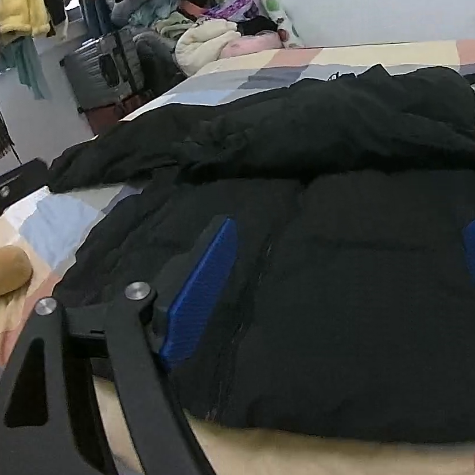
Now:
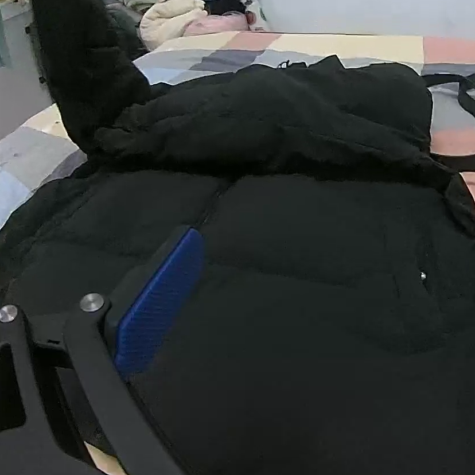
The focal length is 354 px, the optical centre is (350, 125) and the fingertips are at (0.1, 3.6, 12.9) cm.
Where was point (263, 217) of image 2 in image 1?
[344, 207]
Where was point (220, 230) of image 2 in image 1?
[303, 223]
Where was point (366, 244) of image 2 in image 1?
[436, 221]
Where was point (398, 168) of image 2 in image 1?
[455, 157]
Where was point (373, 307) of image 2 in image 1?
[449, 270]
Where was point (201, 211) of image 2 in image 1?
[284, 209]
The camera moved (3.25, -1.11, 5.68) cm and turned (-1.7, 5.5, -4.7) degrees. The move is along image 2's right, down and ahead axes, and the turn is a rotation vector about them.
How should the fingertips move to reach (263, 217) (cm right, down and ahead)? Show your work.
Same point in image 1: (344, 207)
Lens distortion: too large to triangulate
Depth by eye ≈ 30.8 cm
Right of the camera ≈ -8.0 cm
Down from the camera ≈ 8.4 cm
From the fingertips = (right, down, depth) - fingertips = (-8.0, 8.4, 30.8) - (0.1, 3.6, 12.9) = (-8.1, 4.8, 17.9) cm
Between the fingers? no
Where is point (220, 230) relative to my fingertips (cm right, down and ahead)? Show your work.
Same point in image 1: (303, 223)
Lens distortion: too large to triangulate
Depth by eye ≈ 29.0 cm
Right of the camera ≈ -11.6 cm
Down from the camera ≈ 9.4 cm
From the fingertips = (right, down, depth) - fingertips = (-11.6, 9.4, 29.0) - (0.1, 3.6, 12.9) = (-11.7, 5.8, 16.1) cm
Between the fingers? no
